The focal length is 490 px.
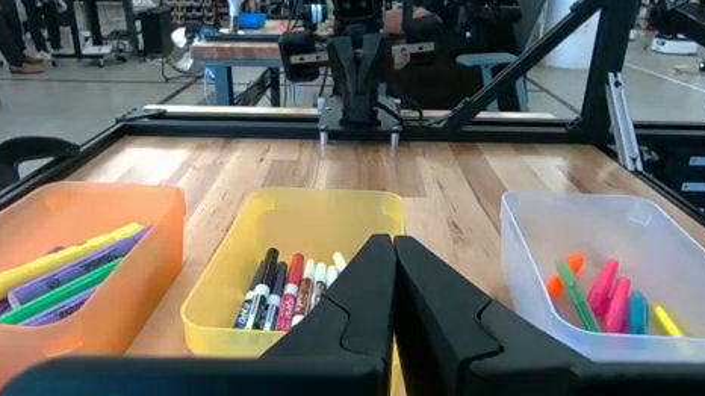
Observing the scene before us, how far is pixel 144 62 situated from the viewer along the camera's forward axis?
15.517ft

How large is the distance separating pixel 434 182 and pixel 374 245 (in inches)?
20.30

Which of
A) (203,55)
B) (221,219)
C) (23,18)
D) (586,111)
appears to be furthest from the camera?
(23,18)

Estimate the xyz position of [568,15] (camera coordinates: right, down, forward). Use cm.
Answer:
(30.4, -25.6, 67.4)

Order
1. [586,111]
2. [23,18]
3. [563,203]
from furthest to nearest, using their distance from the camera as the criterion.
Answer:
[23,18] > [586,111] > [563,203]

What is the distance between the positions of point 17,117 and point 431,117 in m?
3.552

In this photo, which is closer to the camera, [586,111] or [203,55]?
[586,111]

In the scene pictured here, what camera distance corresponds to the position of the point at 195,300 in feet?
0.956

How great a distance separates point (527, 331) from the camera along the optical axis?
0.216ft

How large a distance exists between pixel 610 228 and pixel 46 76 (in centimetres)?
501.7

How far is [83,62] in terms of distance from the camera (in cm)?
478.8

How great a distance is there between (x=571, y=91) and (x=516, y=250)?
127.72 inches

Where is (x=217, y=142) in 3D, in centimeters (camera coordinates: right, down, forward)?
(-20.4, -8.4, 73.9)

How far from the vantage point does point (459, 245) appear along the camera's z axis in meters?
0.467

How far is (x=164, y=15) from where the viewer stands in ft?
13.678

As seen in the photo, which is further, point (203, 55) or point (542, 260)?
point (203, 55)

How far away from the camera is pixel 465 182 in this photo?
1.987ft

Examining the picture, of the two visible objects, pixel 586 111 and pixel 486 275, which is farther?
pixel 586 111

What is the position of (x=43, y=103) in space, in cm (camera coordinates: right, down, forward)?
(-228.6, -70.0, 357.8)

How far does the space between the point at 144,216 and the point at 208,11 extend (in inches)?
146.26

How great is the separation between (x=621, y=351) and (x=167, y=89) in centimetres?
414.1

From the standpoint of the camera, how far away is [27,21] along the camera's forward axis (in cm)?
392.1

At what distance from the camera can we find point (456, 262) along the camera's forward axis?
1.451ft
